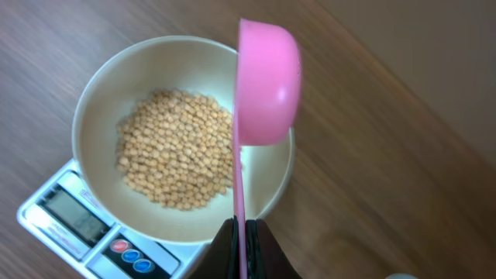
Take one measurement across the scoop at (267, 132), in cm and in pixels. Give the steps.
True size: about 2.6 cm
Edges: (233, 130), (286, 134)
Size in pixels = sqrt((286 - 233)^2 + (134 - 130)^2) = 53 px
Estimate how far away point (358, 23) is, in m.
0.427
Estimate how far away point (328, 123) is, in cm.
36.0
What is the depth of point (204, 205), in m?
0.240
